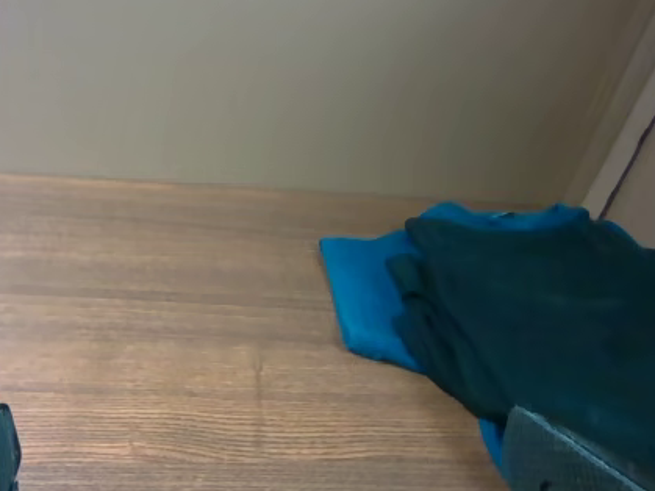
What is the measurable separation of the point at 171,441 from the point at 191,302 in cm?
13.3

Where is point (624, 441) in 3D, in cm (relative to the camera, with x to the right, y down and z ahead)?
(15.7, 10.5, 28.7)

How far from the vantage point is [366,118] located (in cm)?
58.6

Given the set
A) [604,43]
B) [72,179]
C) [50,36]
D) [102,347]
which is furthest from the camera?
[604,43]

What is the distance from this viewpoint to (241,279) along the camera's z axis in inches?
17.17

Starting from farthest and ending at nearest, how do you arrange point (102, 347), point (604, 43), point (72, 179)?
point (604, 43) → point (72, 179) → point (102, 347)

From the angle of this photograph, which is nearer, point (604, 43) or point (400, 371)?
point (400, 371)

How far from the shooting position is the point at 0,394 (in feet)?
0.930

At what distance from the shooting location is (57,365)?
12.26 inches

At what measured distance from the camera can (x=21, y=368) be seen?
0.303 meters

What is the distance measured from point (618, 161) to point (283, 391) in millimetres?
554

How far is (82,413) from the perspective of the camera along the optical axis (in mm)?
284

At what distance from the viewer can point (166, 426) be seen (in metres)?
0.291

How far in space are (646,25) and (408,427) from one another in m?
0.534

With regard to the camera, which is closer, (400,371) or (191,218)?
(400,371)

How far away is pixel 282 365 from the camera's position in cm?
35.5

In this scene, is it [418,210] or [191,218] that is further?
[418,210]

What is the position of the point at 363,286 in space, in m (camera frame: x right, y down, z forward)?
(0.030, 0.036, 0.444)

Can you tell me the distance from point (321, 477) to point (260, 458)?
0.036 m

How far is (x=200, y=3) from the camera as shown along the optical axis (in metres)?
0.486

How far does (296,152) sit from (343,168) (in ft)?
0.202

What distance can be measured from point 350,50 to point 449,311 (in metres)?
0.313

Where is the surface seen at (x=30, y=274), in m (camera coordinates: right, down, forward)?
(-0.240, 0.023, 0.384)
